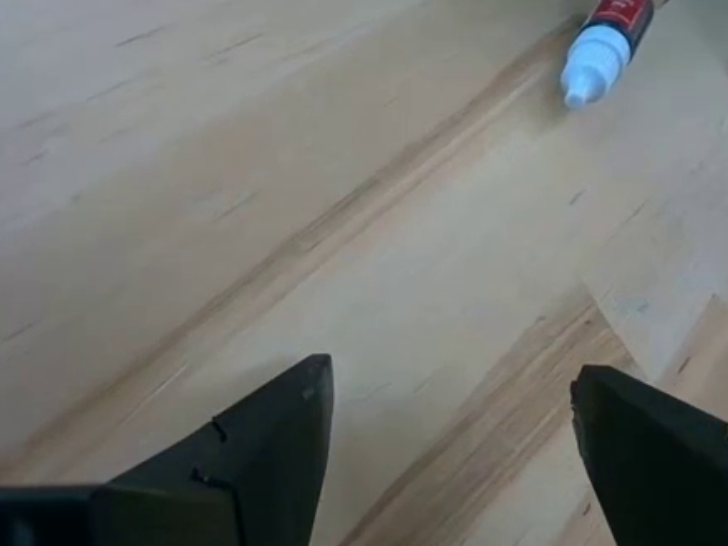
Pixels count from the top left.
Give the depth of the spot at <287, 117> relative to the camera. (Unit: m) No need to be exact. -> 0.13 metres
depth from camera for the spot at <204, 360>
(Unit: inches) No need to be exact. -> 4 inches
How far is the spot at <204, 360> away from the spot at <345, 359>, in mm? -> 30 millimetres
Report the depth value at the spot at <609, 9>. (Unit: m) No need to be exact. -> 0.16 metres
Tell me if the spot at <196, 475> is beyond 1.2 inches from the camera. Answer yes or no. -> yes
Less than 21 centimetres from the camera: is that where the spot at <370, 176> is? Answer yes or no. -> yes
